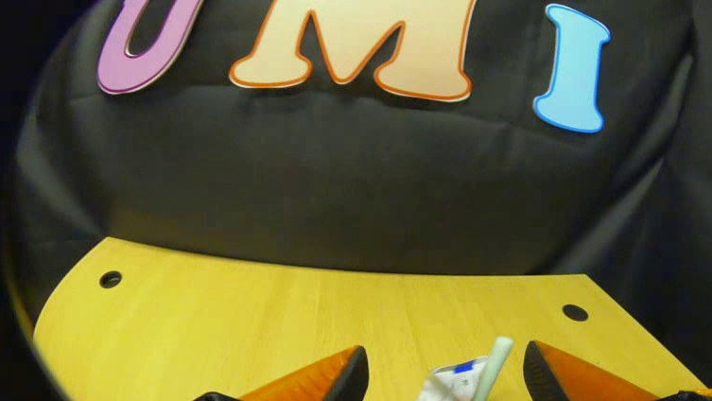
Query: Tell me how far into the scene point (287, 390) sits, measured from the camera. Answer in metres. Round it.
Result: ~0.10 metres
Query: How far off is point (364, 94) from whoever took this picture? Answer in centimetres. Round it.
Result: ~41 centimetres
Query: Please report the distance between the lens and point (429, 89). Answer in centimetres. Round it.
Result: ~41 centimetres
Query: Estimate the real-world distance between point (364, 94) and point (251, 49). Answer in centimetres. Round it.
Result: ~19 centimetres
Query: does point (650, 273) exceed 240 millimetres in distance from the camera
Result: yes
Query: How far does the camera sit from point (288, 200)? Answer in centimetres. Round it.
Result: ~47 centimetres
